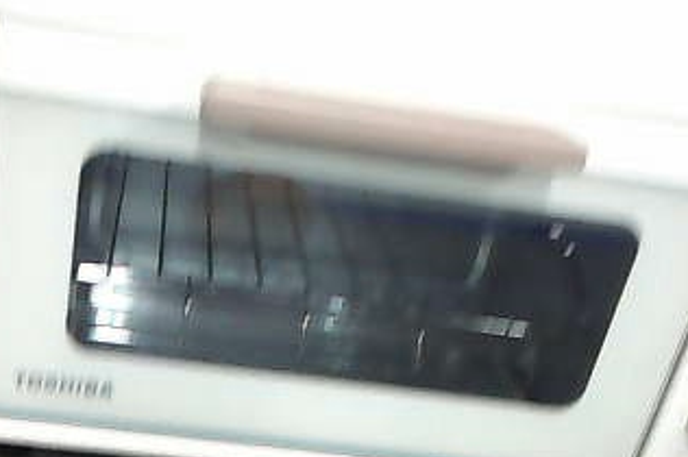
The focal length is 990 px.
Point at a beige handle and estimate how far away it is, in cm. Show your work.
Pixel: (271, 112)
Edges: (200, 101), (584, 158)
Apparent size = sqrt((584 - 200)^2 + (158 - 101)^2) = 388 px
Physical size: about 13.7 cm
Distance = focal length * physical size / apparent size = 990 * 13.7 / 388 = 35.0 cm
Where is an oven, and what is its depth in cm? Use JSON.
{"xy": [188, 286], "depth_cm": 39.3}
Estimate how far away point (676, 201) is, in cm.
38.0
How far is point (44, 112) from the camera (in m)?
0.355
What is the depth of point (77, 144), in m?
0.361
